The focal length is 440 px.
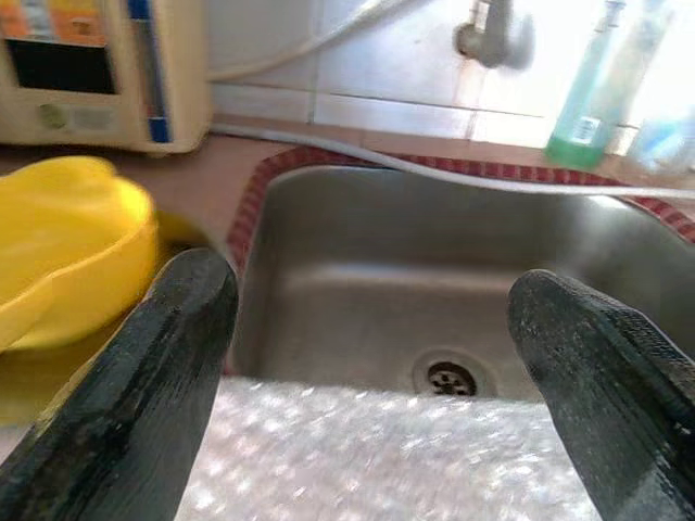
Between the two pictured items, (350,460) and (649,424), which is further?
(350,460)

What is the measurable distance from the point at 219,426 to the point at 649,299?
0.456 meters

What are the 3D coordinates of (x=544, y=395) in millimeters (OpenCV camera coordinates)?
(40, 28, 89)

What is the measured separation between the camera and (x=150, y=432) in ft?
0.199

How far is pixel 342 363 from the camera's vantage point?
1.465 ft

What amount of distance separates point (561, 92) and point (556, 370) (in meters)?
0.525

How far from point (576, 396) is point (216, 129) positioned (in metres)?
0.448

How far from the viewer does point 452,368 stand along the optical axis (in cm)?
46.1

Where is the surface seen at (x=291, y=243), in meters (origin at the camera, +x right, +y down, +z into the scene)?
(-0.062, -0.016, 0.471)

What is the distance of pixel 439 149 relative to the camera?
50.5 centimetres

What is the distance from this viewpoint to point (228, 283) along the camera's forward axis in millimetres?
92

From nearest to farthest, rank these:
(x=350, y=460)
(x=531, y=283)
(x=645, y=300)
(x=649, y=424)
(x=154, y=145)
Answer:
(x=649, y=424), (x=531, y=283), (x=350, y=460), (x=154, y=145), (x=645, y=300)

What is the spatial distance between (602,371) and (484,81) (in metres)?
0.499

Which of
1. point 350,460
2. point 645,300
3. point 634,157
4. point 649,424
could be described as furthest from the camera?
point 634,157

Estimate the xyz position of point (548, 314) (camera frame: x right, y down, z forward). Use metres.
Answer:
(0.041, 0.012, 0.089)

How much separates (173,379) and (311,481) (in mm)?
96

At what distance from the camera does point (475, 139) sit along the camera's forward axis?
1.770 feet

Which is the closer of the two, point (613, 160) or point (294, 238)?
point (294, 238)

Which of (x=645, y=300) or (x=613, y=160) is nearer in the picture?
(x=645, y=300)

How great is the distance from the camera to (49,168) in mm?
248

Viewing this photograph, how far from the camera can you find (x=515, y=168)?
48.7cm

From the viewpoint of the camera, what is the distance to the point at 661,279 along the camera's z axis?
1.407ft

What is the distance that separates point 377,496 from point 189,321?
0.104m
